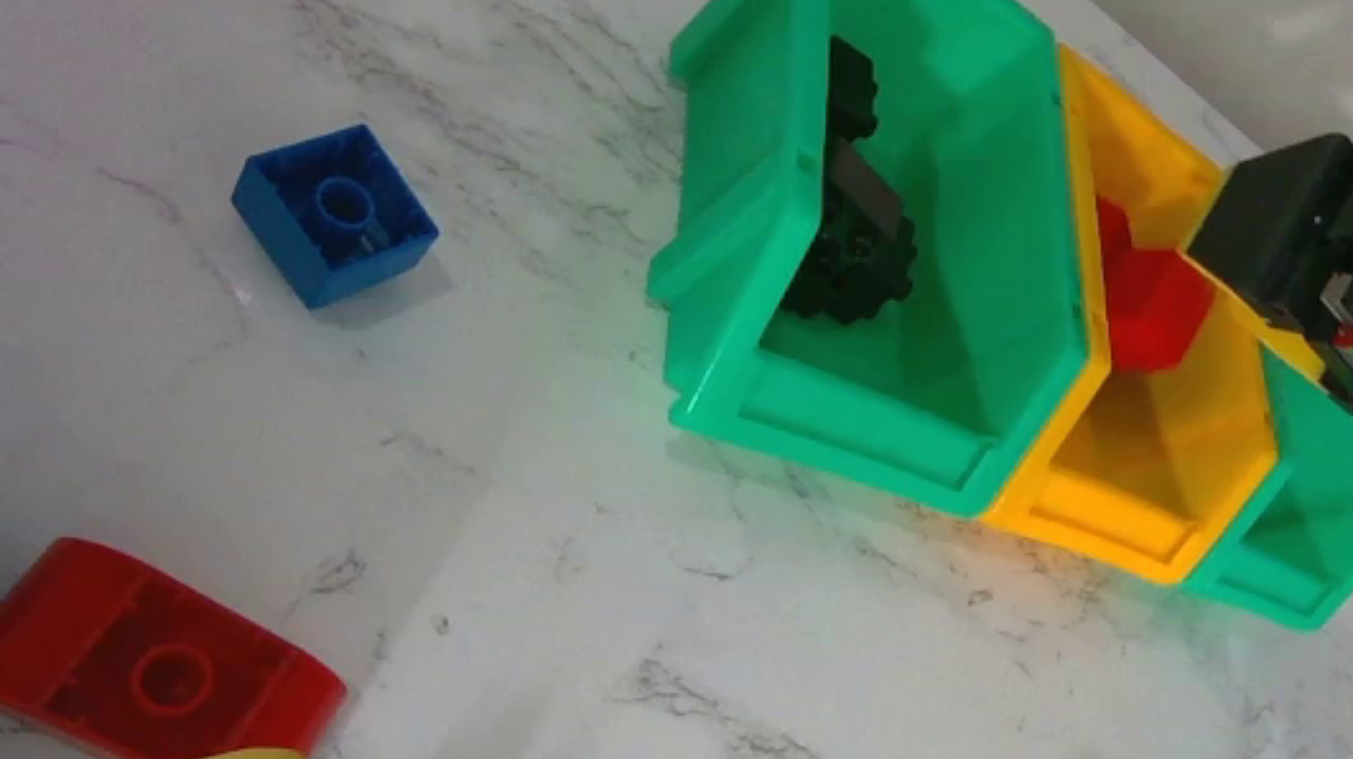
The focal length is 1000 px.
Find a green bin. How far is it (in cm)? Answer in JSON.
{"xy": [773, 385], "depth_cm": 27.8}
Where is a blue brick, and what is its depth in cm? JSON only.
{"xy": [324, 202], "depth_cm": 23.5}
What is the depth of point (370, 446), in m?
0.244
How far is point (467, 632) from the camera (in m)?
0.247
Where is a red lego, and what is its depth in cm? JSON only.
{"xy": [121, 660], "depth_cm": 18.3}
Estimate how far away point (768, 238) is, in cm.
25.4
